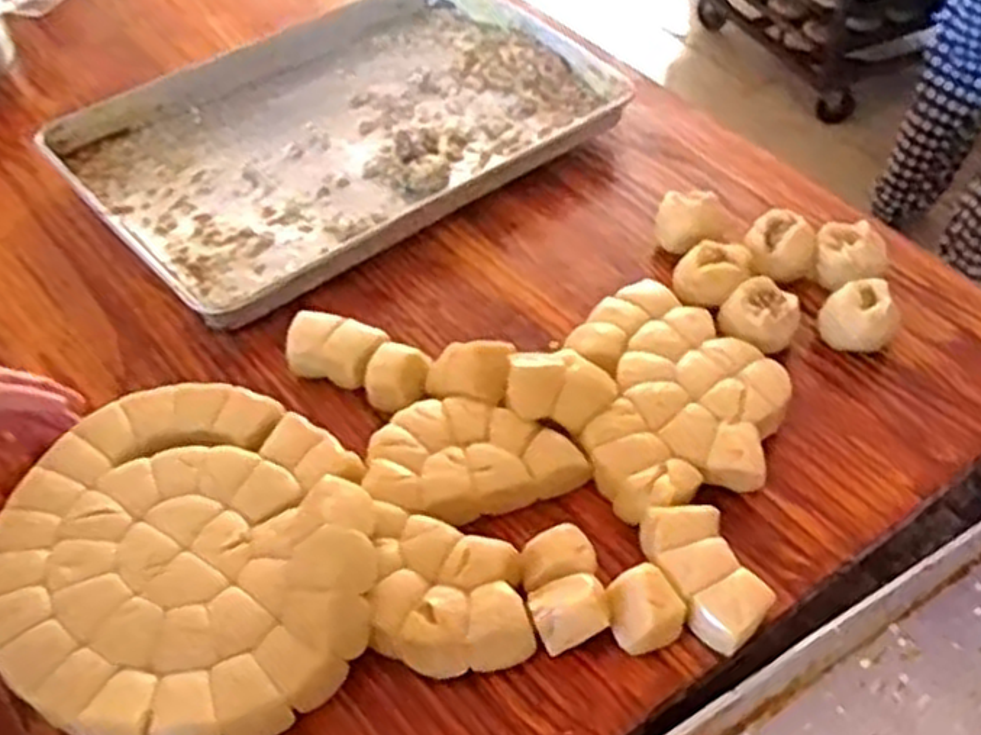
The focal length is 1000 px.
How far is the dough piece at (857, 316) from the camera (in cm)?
100.0
